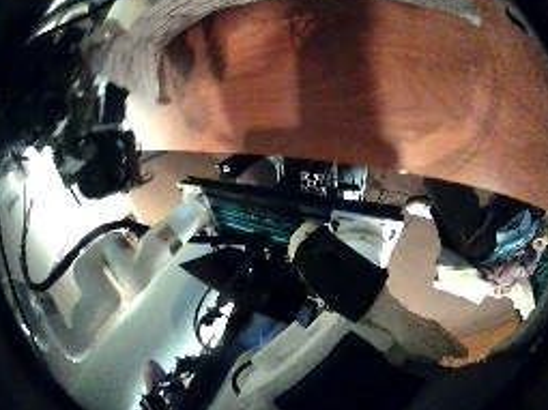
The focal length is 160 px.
depth of pixel (372, 260)
A. 447 millimeters
B. 743 millimeters
C. 269 millimeters
C.
Could you estimate how far pixel (243, 61) is from the camera?
A. 88 millimeters
B. 144 millimeters
C. 53 millimeters
D. 32 millimeters
B.
What's nearer the camera in this picture, pixel (205, 168) or pixel (276, 99)?
A. pixel (205, 168)
B. pixel (276, 99)
B.
Which sits closer to the camera, pixel (168, 189) or pixel (172, 119), in this frame?
A. pixel (168, 189)
B. pixel (172, 119)
B.
Is pixel (218, 288) in excess of 300 millimeters from the lens?
A. No
B. Yes
B.
Distance from pixel (218, 288) to pixel (276, 99)?
A. 415 millimeters
B. 729 millimeters
A.
